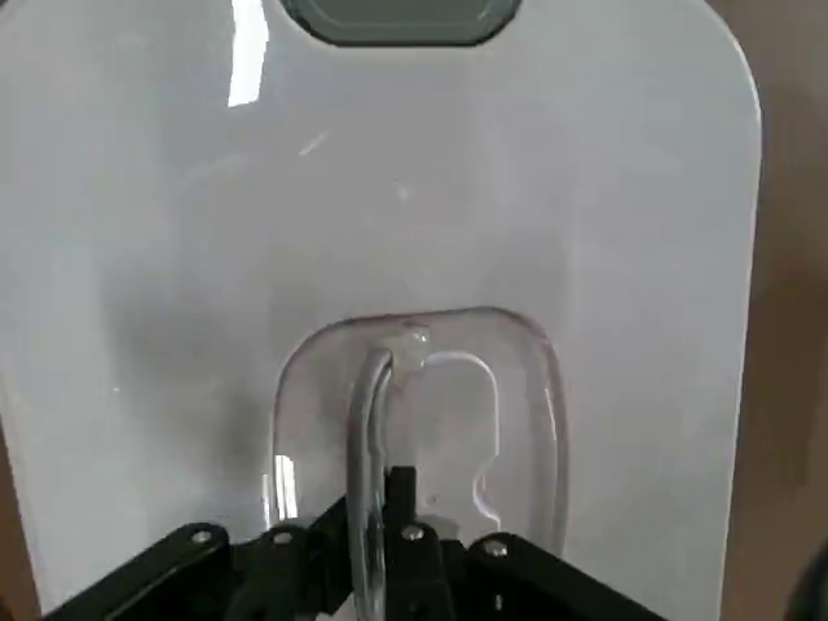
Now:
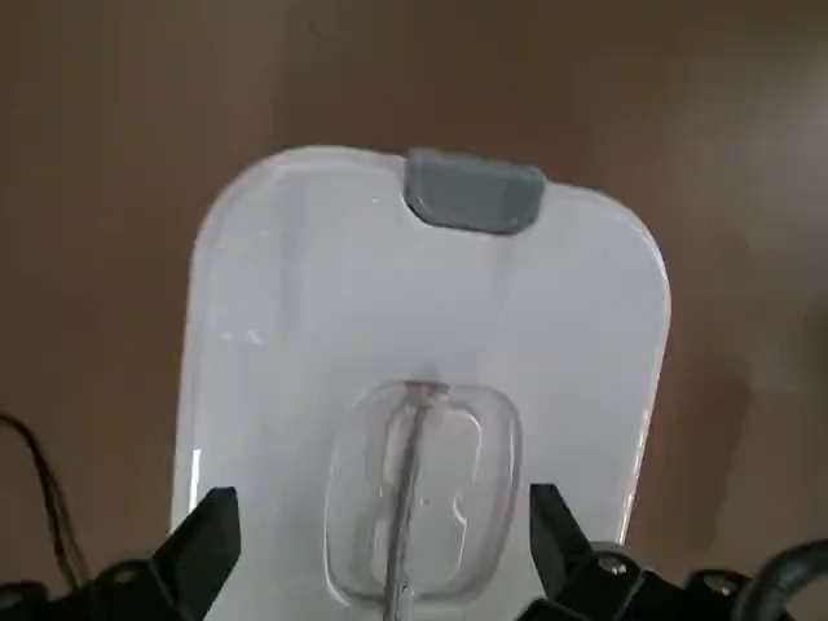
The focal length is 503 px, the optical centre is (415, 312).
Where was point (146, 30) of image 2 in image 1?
out of view
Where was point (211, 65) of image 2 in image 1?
out of view
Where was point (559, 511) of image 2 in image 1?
on the gripper
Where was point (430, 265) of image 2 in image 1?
[356, 119]
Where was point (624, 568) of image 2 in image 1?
on the gripper
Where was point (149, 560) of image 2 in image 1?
on the gripper
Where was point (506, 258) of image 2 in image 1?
[481, 87]
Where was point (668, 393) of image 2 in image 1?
hidden
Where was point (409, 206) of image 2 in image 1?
[299, 20]
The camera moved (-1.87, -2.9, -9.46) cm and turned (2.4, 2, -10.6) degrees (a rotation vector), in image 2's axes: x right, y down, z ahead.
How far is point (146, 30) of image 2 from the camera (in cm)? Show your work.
In image 1: out of view, so can't triangulate
Depth ≈ 31.9 cm
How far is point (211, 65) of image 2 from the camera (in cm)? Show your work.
In image 1: out of view, so can't triangulate
Depth ≈ 33.0 cm
